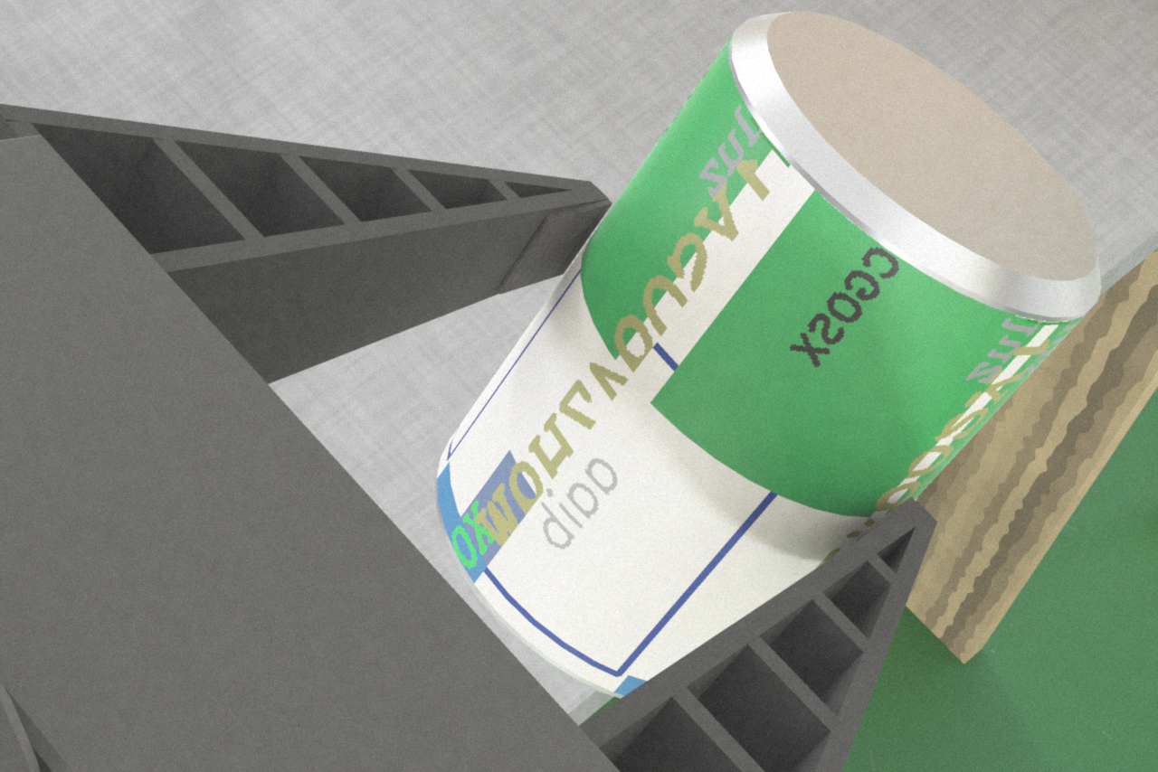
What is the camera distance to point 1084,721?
4.370ft

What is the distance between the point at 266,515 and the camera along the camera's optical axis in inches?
7.41

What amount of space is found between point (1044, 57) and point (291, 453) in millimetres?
633

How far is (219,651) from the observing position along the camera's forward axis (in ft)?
0.562

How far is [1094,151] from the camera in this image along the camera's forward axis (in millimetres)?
745

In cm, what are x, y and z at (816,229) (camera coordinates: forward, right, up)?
(26.7, 3.5, 2.3)

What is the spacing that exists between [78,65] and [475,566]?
1.640 ft

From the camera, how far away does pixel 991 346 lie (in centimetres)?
27.5

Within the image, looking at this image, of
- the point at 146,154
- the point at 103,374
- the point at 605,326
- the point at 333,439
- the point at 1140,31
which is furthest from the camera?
the point at 1140,31

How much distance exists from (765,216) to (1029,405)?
828mm

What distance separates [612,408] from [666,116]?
468mm

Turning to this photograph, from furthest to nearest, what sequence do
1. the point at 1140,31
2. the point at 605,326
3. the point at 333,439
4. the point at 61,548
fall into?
1. the point at 1140,31
2. the point at 333,439
3. the point at 605,326
4. the point at 61,548

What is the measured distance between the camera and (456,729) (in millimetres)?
180

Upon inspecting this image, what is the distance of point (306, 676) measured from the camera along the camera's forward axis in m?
0.175

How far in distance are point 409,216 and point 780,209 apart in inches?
2.21

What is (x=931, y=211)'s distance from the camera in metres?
0.269

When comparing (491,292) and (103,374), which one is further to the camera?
(491,292)

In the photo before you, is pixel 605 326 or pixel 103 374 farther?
pixel 605 326

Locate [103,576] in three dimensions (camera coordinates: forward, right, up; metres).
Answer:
(0.170, -0.045, -0.018)

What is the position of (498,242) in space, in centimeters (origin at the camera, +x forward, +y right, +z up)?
(29.7, -1.3, 2.4)

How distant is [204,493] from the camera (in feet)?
0.610

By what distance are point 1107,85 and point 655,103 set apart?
0.194 meters

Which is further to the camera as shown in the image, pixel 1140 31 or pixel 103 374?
pixel 1140 31
